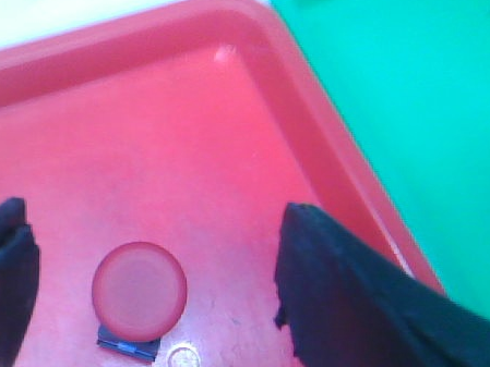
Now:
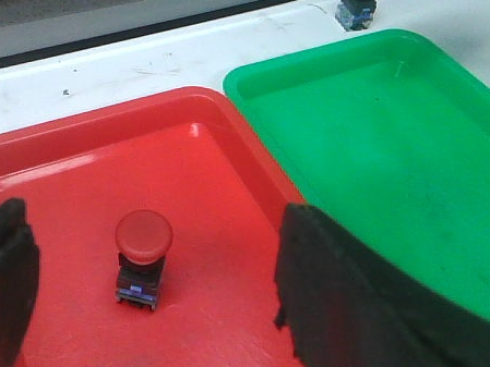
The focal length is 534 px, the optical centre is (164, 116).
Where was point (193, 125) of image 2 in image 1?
[221, 49]
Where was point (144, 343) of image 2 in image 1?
out of view
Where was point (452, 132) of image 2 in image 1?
out of view
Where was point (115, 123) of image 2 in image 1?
[104, 50]
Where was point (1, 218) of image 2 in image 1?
on the gripper
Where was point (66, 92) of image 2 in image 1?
out of view
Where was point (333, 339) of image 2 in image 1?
on the gripper
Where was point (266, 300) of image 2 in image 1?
hidden
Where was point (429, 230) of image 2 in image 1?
out of view
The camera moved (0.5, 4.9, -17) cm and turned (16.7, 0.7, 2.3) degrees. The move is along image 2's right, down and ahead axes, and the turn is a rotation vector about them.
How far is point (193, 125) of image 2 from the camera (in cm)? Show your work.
In image 1: (221, 49)
Lens distortion: small
Without the rotation = (221, 49) rotated by (-16.7, -0.7, -2.3) degrees = (215, 204)
Shift in y = 204 - 125 = 79 px
Pixels from centre = 204 - 116 = 88 px
Depth = (focal length · move down - pixels from centre · move ahead) / shift = (534 · 4.9 - 88 · (-17)) / 79 = (2616.6 - (-1496)) / 79 = 4112.6 / 79 = 52.1 cm
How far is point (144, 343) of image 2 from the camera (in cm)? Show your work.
In image 1: out of view, so can't triangulate
Depth ≈ 37.2 cm
